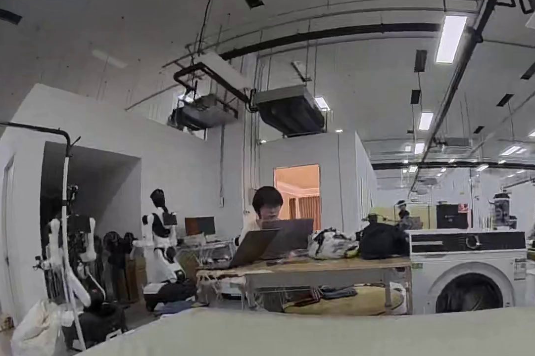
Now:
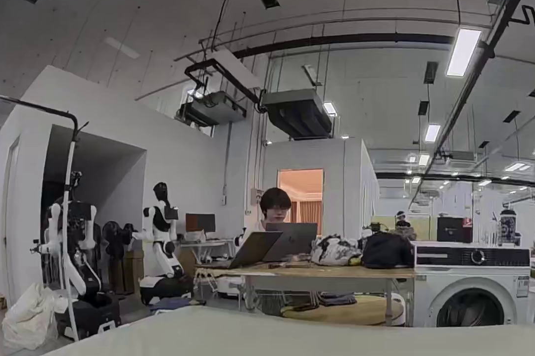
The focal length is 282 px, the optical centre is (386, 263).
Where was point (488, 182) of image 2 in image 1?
[485, 167]
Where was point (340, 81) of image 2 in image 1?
[330, 75]
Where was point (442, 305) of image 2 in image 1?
[440, 292]
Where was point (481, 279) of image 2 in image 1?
[477, 263]
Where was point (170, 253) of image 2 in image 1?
[171, 259]
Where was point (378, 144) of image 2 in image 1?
[372, 136]
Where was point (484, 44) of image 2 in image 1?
[472, 29]
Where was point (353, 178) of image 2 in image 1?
[349, 171]
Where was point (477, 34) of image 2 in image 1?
[464, 19]
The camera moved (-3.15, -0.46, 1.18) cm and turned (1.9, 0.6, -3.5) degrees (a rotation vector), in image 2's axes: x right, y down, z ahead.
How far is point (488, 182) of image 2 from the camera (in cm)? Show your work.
In image 1: (485, 167)
Lens distortion: too large to triangulate
Estimated depth ≈ 773.7 cm
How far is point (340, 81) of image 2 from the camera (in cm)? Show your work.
In image 1: (330, 75)
Lens distortion: too large to triangulate
Estimated depth ≈ 645.2 cm
